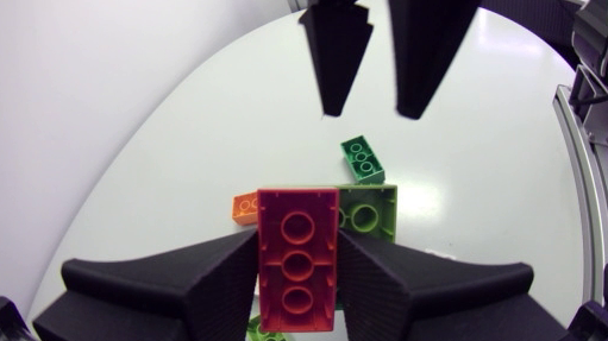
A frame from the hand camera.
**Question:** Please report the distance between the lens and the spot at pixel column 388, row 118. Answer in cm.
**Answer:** around 36.2 centimeters

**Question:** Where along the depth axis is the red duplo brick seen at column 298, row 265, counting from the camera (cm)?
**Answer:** around 10.8 centimeters

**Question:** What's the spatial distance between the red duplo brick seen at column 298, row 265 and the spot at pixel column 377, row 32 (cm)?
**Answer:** around 57.9 centimeters

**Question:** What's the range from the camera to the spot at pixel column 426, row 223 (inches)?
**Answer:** around 10.0 inches

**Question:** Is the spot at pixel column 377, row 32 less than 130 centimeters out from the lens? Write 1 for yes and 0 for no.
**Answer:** 1

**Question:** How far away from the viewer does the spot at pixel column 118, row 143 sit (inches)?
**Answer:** around 22.3 inches

